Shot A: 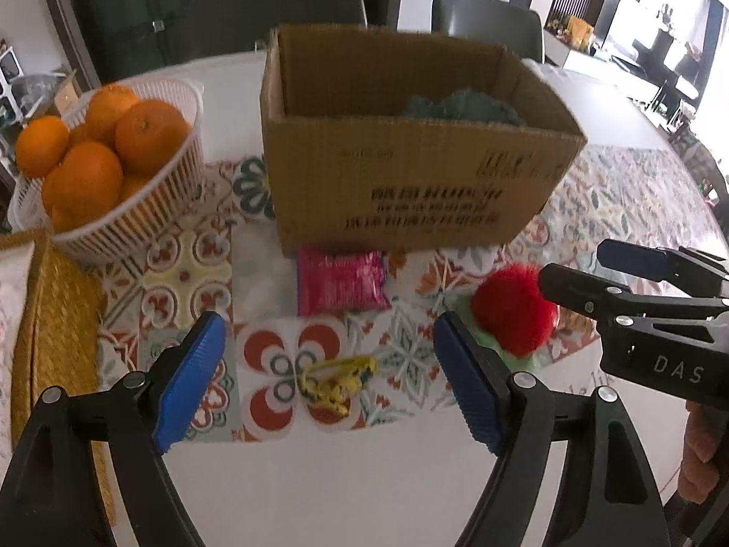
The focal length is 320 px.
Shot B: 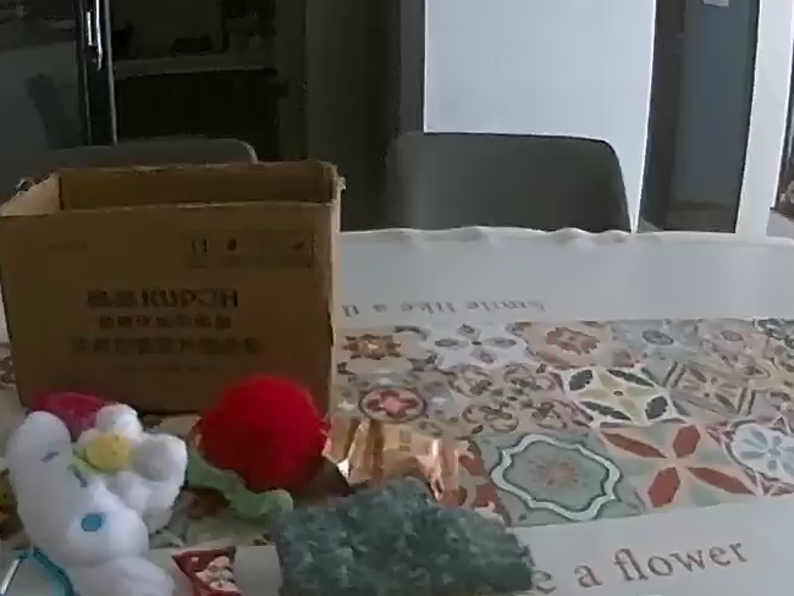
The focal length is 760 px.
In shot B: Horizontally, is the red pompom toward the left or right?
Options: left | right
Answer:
left
